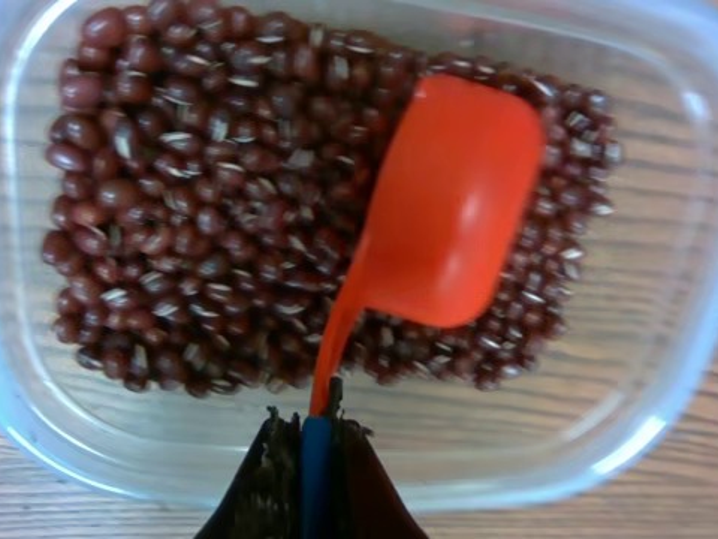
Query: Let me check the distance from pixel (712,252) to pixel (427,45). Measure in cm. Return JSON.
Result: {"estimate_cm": 14.3}
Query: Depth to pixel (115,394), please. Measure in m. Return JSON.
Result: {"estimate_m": 0.171}
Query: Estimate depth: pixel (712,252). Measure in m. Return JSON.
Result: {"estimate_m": 0.202}
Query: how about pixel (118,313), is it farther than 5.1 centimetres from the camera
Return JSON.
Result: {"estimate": true}
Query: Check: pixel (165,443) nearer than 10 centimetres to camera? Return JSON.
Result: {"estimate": false}
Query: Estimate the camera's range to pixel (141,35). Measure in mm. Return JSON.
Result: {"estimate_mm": 106}
